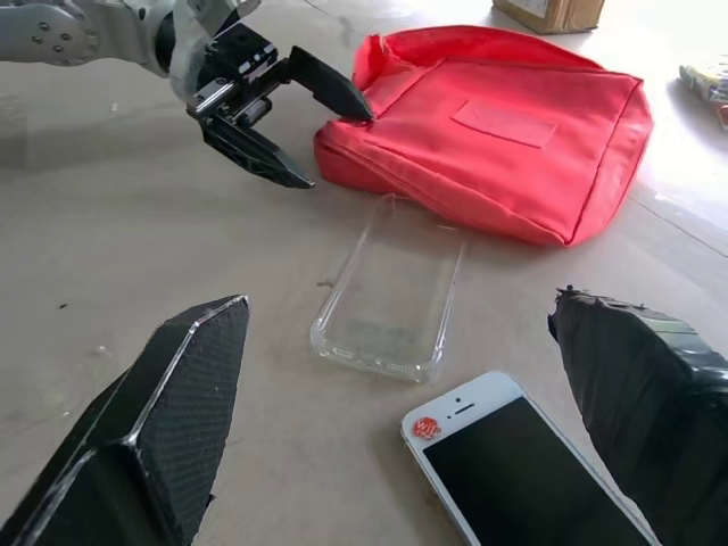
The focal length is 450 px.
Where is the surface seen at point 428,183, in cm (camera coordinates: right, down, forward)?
(4.1, -5.2, 26.7)

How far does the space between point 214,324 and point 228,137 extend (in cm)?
22.5

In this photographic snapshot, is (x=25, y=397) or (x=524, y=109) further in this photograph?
(x=524, y=109)

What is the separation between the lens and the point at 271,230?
0.904 ft

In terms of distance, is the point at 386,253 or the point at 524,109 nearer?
the point at 386,253

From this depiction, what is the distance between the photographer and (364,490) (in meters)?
0.169

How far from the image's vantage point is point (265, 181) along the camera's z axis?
0.311 metres

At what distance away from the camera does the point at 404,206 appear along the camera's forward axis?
0.955ft

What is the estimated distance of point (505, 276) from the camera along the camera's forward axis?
0.809 feet

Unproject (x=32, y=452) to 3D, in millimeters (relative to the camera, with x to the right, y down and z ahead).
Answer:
(-133, 74, 181)

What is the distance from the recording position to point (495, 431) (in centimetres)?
17.8

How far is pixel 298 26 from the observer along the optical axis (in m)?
0.524

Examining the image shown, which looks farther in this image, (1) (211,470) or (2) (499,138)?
(2) (499,138)

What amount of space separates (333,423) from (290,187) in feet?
0.502

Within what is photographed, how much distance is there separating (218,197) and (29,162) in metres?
0.162

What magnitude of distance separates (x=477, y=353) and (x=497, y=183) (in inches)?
4.36

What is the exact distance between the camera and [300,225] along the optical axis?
10.98 inches
